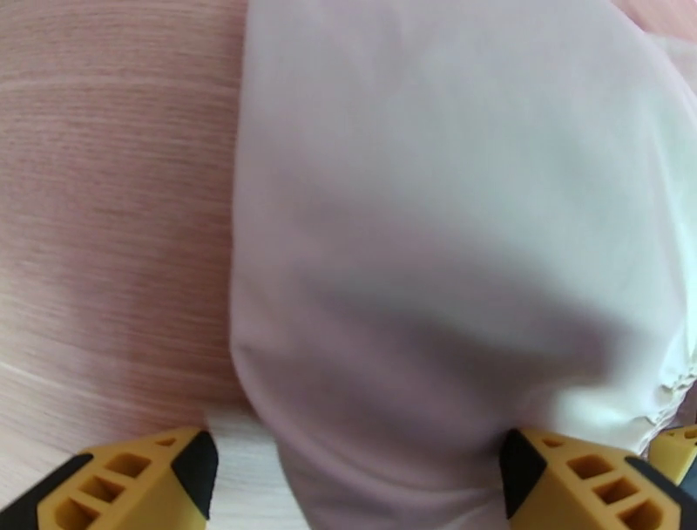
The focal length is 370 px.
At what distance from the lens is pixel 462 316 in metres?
0.090

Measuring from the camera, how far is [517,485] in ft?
0.256

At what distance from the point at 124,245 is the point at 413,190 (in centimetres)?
7.4

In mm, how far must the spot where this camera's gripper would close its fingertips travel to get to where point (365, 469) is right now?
8

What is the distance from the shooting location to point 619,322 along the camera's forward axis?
98mm

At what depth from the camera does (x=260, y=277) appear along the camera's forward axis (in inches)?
3.42

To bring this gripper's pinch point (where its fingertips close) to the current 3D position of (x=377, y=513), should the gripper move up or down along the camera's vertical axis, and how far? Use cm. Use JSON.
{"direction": "down", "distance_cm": 2.6}

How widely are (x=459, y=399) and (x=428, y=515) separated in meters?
0.043

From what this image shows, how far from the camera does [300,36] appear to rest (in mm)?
79

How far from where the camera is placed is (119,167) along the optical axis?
75mm

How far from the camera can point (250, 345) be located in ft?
0.290

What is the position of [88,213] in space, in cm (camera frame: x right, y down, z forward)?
(-6.8, -1.5, 7.4)

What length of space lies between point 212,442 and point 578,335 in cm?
11.4

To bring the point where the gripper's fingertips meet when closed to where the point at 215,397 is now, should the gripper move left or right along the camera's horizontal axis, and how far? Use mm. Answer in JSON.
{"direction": "left", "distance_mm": 40}

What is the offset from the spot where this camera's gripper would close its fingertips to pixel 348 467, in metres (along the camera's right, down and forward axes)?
(-0.004, 0.006, 0.002)

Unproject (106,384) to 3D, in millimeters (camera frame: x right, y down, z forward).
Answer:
(-70, 32, 81)

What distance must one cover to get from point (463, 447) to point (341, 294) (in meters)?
0.058

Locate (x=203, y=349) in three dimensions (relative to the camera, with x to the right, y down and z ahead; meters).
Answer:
(-0.039, 0.020, 0.088)

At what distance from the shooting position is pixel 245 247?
0.086 metres

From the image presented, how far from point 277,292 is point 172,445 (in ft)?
0.160

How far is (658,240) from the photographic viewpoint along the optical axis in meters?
0.101

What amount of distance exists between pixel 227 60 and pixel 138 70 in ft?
0.082
